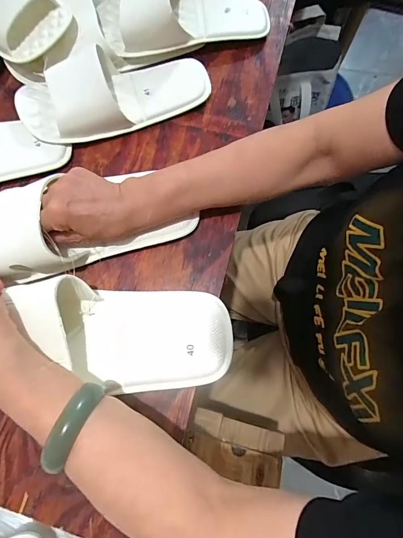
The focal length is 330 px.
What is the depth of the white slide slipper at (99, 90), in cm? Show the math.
Edge pixels: (17, 116), (203, 65)
Real span across the view ≈ 23.4 cm
Span in the image = sqrt((203 - 17)^2 + (116 - 65)^2) = 193 px
Depth = focal length * real span / span in the image = 330 * 23.4 / 193 = 40.0 cm
